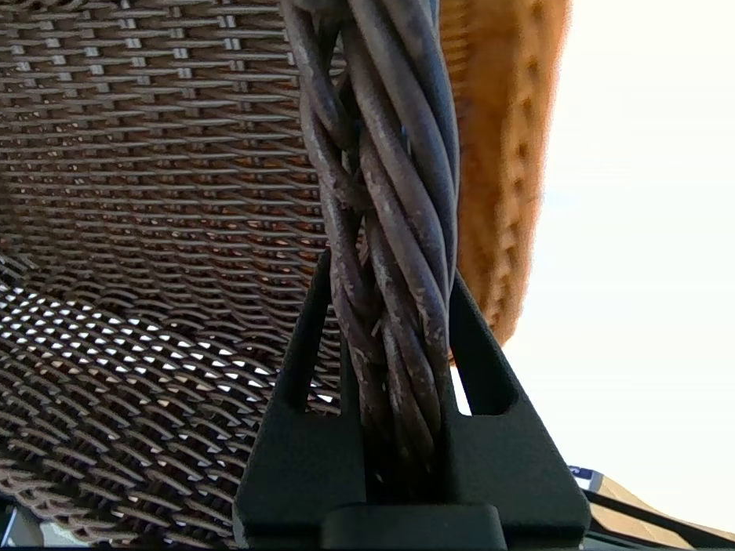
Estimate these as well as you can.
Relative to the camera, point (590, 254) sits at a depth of 37.9 cm.
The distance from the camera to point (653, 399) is 40.8 cm.
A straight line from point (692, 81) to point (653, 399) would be 22.8 cm long.
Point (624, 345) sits 39.9 cm from the camera.
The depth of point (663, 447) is 41.4 cm.
